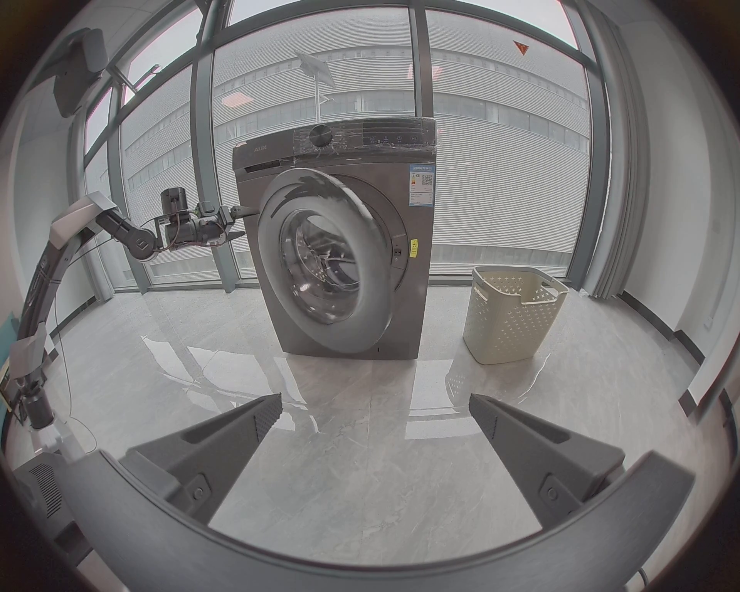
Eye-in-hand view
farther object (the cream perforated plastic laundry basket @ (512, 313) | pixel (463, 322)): pixel (463, 322)
